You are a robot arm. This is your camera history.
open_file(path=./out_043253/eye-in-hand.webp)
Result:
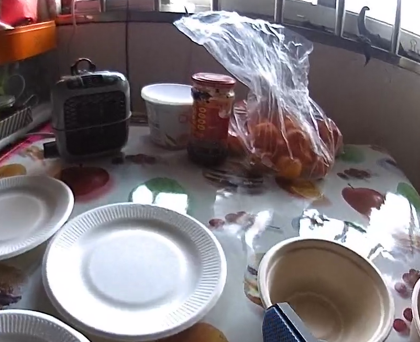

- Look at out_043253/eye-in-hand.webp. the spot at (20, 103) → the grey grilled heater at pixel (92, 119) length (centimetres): 35.5
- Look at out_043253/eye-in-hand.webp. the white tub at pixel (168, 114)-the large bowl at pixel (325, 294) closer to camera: large bowl
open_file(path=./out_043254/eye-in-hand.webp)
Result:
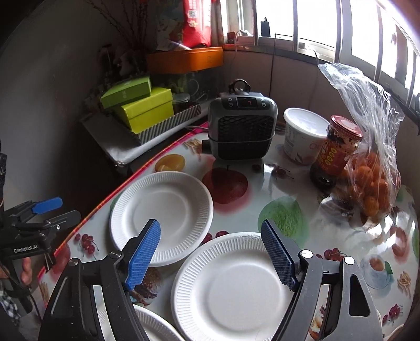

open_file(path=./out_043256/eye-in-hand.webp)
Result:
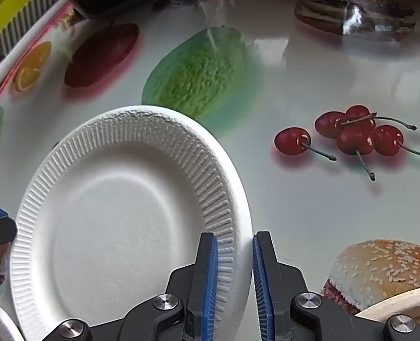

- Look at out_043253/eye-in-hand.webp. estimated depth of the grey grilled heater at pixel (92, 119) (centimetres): 44.3
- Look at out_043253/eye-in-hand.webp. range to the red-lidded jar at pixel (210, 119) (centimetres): 47.2
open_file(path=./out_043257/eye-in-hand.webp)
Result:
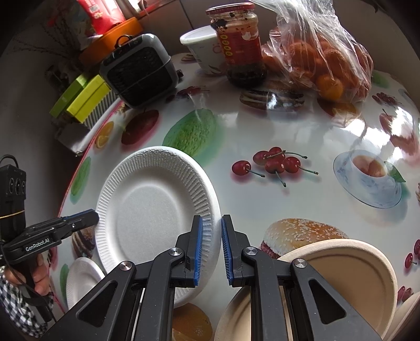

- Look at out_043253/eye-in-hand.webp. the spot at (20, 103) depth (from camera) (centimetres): 65.6
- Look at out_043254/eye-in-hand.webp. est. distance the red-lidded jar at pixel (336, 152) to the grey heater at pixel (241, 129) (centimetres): 16.7
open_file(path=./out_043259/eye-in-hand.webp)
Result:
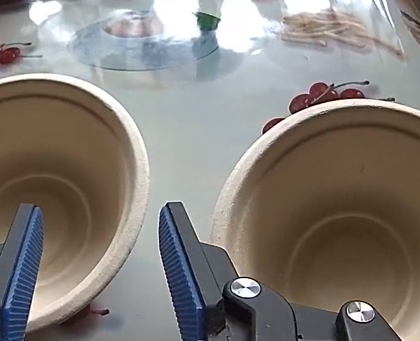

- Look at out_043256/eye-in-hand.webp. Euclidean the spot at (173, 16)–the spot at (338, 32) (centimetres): 14.4
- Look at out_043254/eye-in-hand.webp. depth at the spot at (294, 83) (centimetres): 40.3
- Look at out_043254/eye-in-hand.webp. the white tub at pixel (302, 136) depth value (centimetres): 26.3
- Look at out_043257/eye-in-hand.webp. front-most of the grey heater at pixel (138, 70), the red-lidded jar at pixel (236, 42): red-lidded jar
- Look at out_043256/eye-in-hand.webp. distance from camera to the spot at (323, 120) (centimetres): 15.9
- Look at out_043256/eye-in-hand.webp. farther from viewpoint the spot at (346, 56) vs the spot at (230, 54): spot at (230, 54)
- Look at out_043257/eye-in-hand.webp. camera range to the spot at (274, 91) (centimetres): 19.8
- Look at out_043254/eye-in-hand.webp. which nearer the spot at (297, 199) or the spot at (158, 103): spot at (297, 199)
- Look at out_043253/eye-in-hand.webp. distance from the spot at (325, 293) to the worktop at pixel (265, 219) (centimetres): 13.5
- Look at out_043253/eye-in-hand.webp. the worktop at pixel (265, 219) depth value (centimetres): 40.3
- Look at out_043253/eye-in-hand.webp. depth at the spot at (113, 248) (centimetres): 31.2
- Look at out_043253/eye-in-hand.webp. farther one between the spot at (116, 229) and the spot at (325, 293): spot at (116, 229)
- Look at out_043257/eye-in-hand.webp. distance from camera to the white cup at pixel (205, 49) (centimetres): 20.6
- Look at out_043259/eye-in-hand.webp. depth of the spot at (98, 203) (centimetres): 18.4
